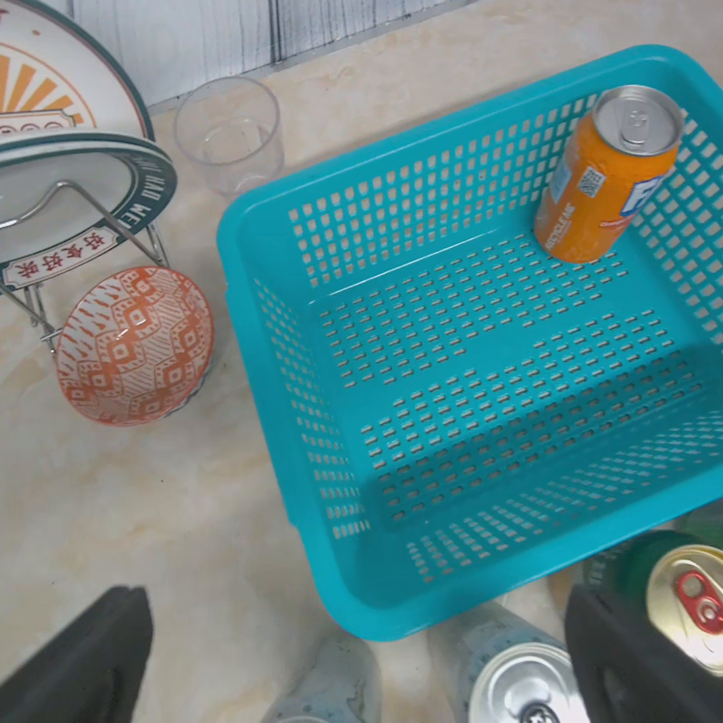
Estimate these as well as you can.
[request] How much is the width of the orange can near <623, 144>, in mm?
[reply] 62
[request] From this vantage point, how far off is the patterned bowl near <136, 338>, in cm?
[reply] 37.2
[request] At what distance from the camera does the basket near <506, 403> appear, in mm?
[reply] 344
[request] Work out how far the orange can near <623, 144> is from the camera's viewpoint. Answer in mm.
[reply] 280
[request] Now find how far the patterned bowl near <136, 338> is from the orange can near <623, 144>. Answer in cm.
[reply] 37.2
